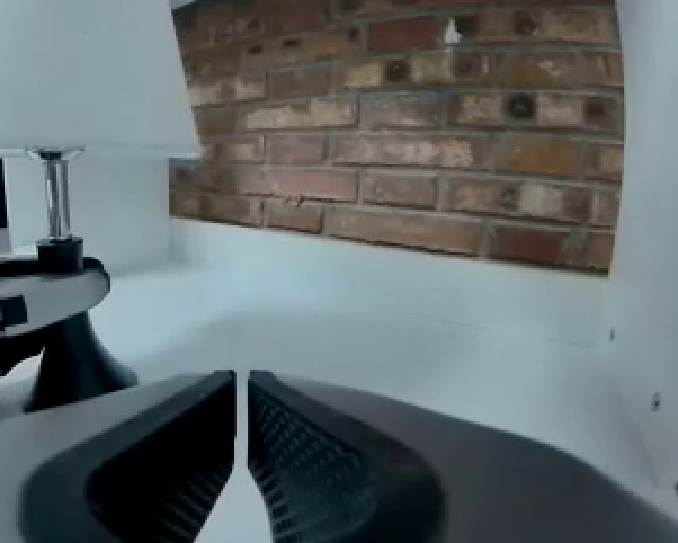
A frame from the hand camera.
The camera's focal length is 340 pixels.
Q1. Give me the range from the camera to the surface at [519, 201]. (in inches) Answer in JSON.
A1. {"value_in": 17.8}

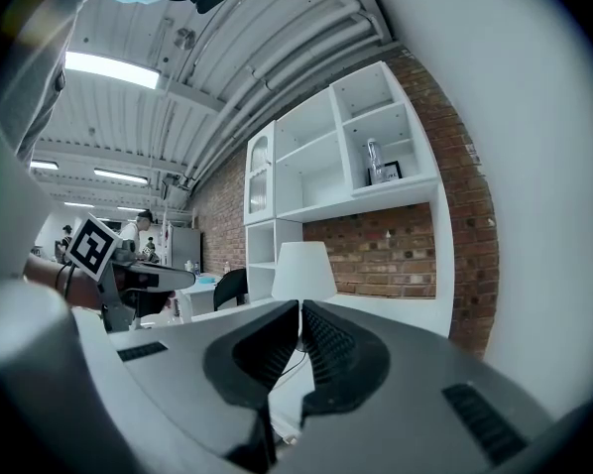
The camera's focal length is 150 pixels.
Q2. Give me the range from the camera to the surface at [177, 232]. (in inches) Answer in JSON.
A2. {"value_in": 84.9}

